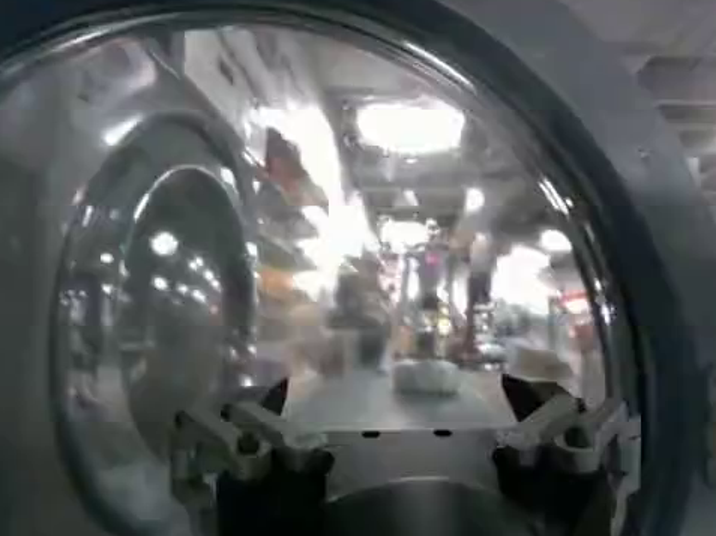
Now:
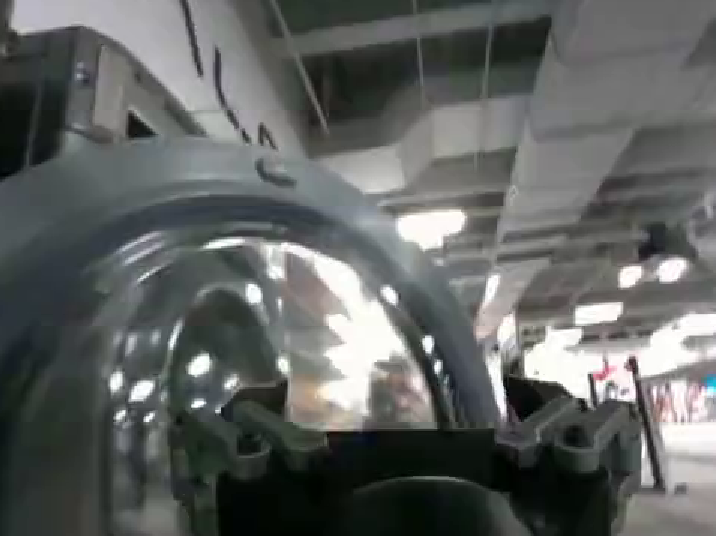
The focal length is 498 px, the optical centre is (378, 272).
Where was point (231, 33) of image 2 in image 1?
out of view
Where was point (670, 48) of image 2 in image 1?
out of view
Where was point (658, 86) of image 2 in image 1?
[684, 12]
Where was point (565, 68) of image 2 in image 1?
out of view
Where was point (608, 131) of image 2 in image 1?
[621, 55]
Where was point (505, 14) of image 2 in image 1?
out of view
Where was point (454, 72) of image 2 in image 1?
out of view
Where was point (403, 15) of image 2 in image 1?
out of view
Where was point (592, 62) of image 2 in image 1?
out of view
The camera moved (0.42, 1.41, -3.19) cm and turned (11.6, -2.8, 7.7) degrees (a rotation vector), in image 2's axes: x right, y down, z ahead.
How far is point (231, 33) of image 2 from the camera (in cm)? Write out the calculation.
In image 1: out of view, so can't triangulate
Depth by eye ≈ 335.4 cm
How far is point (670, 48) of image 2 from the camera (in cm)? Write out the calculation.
In image 1: out of view, so can't triangulate
Depth by eye ≈ 398.5 cm
